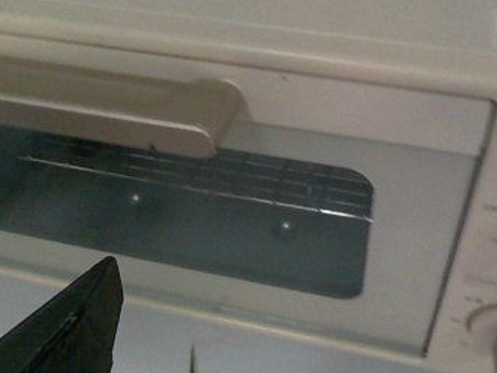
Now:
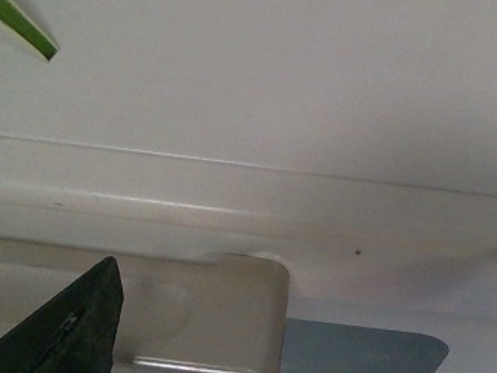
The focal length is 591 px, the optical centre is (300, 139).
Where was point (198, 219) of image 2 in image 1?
[182, 47]
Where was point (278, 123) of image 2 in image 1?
[244, 3]
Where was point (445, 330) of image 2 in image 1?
[361, 159]
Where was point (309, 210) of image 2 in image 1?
[250, 43]
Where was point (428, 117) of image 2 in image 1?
[346, 3]
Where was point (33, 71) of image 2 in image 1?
out of view
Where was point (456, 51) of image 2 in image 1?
out of view
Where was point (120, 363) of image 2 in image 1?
[125, 120]
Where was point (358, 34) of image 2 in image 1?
out of view
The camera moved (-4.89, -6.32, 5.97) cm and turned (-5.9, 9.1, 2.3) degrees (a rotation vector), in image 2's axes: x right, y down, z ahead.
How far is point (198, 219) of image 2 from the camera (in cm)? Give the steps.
Match in image 1: (182, 47)
Lens distortion: small
With the camera's turn undone = (182, 47) rotated by (5.9, -9.1, -2.3) degrees = (71, -15)
Shift in y = -15 - 219 = -234 px
Pixels from centre = -15 - 139 = -154 px
Depth = (focal length · move down - pixels from centre · move ahead) / shift = (591 · (-6.32) - (-154) · 5.97) / (-234) = (-3735.12 - (-919.38)) / (-234) = -2815.74 / (-234) = 12.0 cm
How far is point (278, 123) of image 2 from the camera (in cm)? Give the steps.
Match in image 1: (244, 3)
Lens distortion: small
With the camera's turn undone = (244, 3) rotated by (5.9, -9.1, -2.3) degrees = (137, -64)
Shift in y = -64 - 123 = -187 px
Pixels from centre = -64 - 139 = -203 px
Depth = (focal length · move down - pixels from centre · move ahead) / shift = (591 · (-6.32) - (-203) · 5.97) / (-187) = (-3735.12 - (-1211.91)) / (-187) = -2523.21 / (-187) = 13.5 cm
